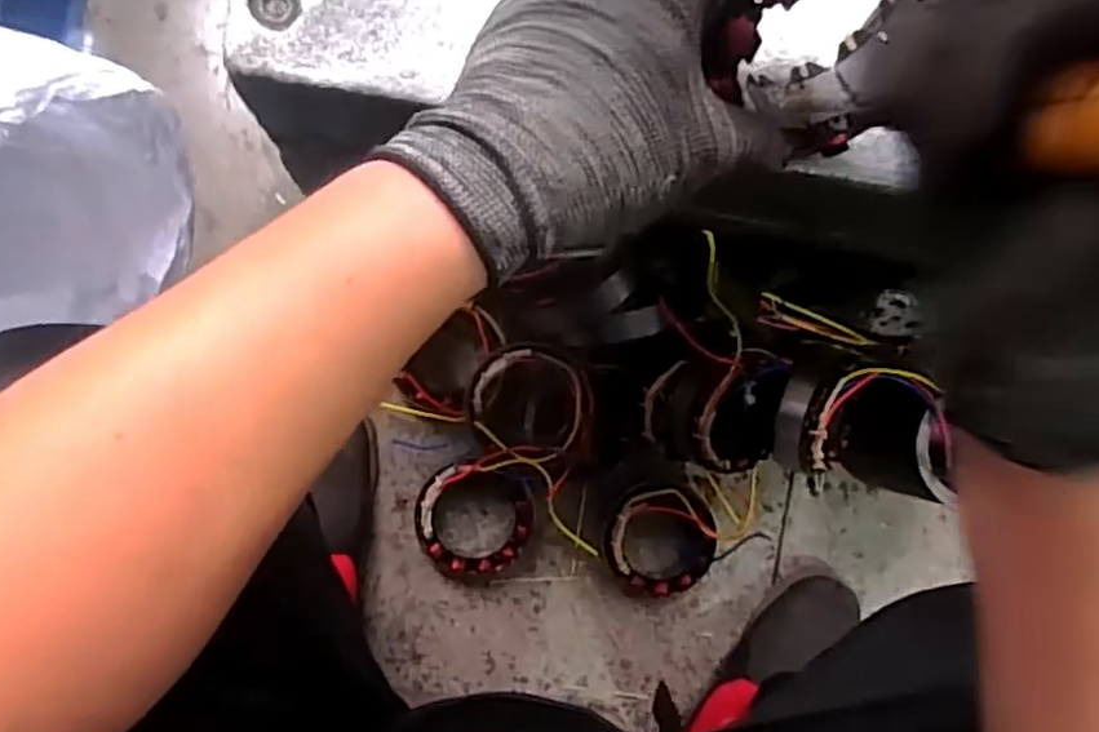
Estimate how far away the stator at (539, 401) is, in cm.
71.3
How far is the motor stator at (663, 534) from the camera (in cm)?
77.2
